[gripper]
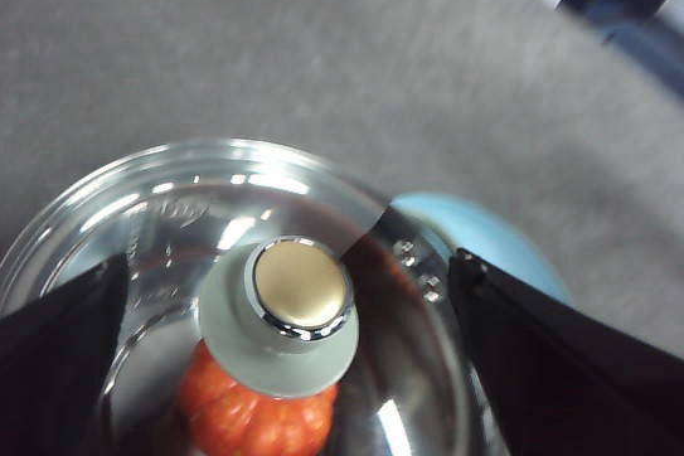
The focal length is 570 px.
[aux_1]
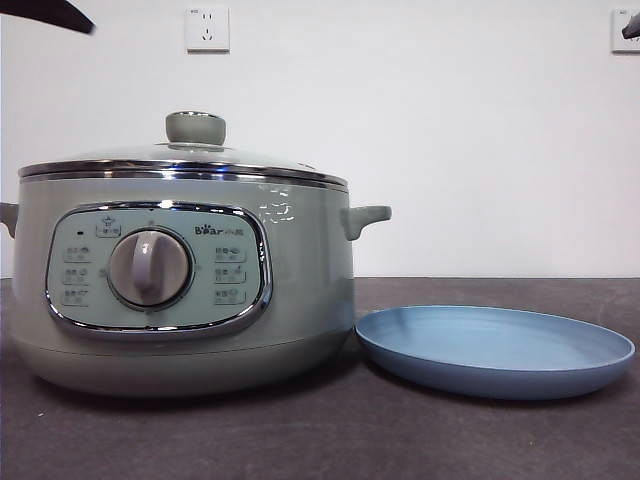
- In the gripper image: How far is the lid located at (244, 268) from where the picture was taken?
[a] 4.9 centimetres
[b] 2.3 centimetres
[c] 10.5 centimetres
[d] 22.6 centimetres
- d
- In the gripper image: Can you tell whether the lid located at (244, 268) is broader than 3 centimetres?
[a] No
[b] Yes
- b
